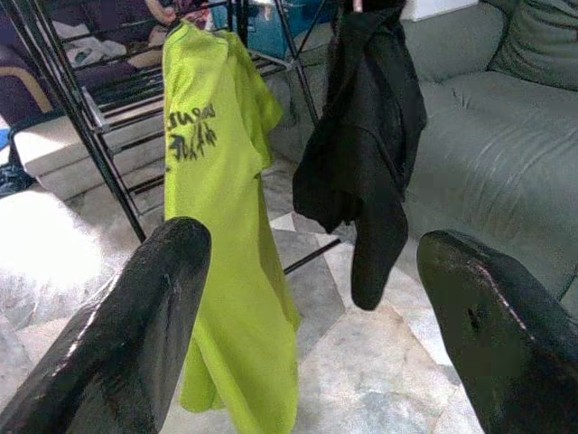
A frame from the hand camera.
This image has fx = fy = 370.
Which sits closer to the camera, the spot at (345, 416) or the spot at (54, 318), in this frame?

spot at (345, 416)

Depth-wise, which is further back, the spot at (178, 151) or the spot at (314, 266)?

spot at (314, 266)

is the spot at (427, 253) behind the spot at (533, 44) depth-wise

nope

